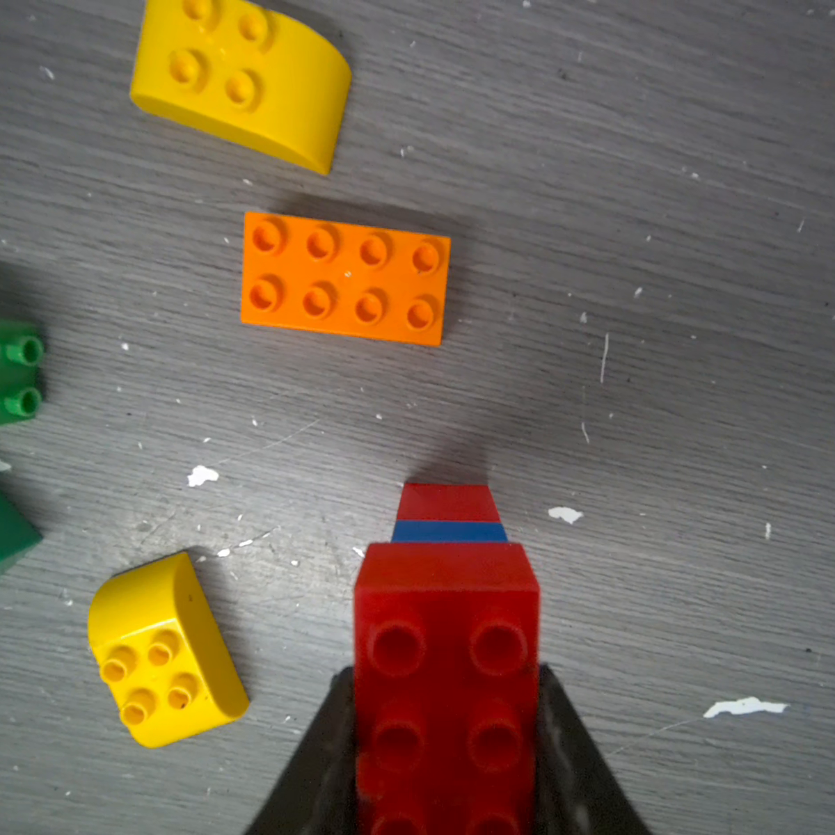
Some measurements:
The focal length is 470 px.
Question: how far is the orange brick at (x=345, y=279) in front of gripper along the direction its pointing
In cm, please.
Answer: The orange brick at (x=345, y=279) is 8.2 cm ahead.

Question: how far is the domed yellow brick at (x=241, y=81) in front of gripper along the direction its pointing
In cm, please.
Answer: The domed yellow brick at (x=241, y=81) is 9.5 cm ahead.

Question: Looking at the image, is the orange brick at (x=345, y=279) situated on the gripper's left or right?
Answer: Easy: left.

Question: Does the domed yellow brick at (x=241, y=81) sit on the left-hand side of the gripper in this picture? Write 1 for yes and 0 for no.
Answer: 1

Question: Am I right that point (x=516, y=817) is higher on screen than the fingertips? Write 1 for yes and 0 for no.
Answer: 0.

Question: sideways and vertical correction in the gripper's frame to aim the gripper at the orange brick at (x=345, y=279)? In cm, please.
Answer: The alignment correction needed for the orange brick at (x=345, y=279) in gripper coordinates is 3.4 cm left and 6.0 cm up.

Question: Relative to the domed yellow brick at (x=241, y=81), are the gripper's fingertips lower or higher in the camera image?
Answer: In the camera image, the gripper's fingertips appear lower than the domed yellow brick at (x=241, y=81).

